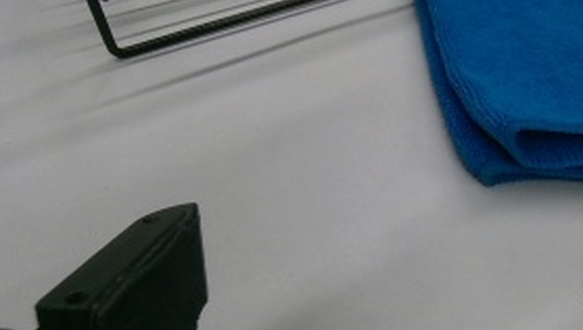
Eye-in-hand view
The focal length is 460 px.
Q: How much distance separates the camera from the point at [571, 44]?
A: Approximately 21.0cm.
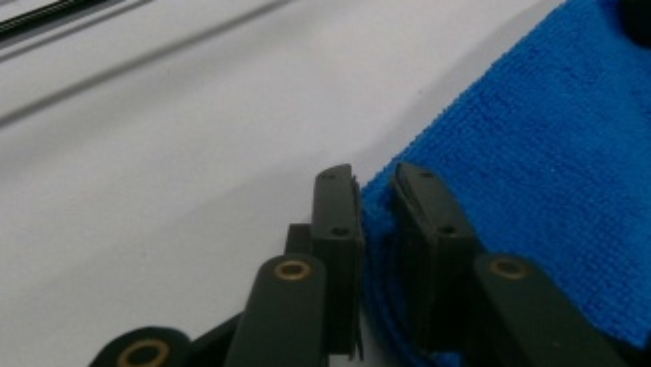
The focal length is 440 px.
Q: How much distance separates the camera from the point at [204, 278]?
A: Approximately 10.5cm.
